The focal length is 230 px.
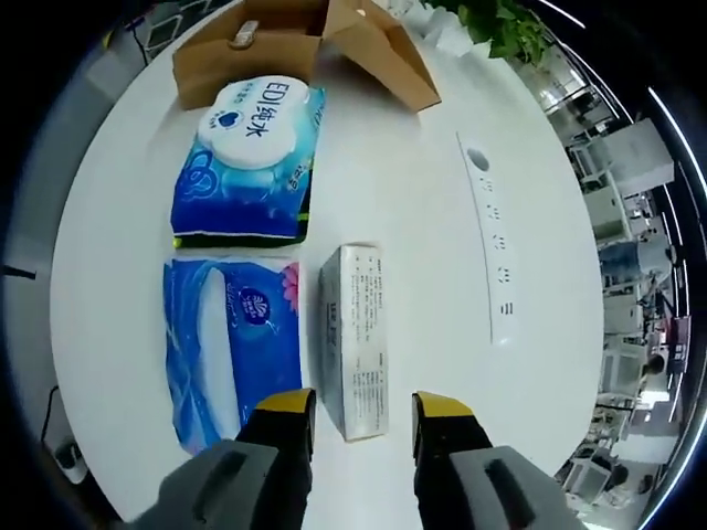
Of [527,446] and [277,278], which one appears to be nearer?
[277,278]

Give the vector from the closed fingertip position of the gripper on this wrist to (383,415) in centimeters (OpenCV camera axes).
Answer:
(0.1, 2.4, -0.3)

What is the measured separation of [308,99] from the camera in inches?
5.55

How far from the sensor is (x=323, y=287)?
0.17m

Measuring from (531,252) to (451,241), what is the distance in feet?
0.57

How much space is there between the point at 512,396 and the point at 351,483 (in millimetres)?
229

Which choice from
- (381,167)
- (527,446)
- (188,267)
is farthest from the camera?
(527,446)

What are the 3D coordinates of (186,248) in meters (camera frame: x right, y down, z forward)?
(-0.146, -0.029, 0.149)

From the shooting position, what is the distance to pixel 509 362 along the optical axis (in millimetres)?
245

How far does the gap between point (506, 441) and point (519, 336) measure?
6.29 inches

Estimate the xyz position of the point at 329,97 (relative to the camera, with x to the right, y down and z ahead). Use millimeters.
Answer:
(-41, -223, 210)

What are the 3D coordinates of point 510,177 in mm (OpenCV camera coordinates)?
(240, -176, 298)

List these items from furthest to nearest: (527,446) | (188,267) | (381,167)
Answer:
(527,446) > (381,167) > (188,267)

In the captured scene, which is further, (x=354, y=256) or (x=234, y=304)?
(x=354, y=256)

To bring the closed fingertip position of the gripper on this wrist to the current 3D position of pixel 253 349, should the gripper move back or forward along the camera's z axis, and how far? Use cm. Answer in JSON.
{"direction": "back", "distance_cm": 1.9}

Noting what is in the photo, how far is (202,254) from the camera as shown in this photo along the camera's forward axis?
0.504ft

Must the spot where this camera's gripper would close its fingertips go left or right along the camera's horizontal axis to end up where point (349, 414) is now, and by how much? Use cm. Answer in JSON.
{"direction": "left", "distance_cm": 1.9}

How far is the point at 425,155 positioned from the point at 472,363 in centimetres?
24.4

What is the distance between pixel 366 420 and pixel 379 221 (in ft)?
0.54

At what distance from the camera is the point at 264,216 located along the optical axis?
136 mm

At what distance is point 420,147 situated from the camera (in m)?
0.24

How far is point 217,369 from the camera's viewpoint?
0.320ft

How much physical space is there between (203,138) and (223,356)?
135mm

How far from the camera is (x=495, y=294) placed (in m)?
0.25

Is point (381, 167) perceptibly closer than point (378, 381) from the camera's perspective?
No

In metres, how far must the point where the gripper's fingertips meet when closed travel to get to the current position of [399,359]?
0.07

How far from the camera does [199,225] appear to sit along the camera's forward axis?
0.419 ft
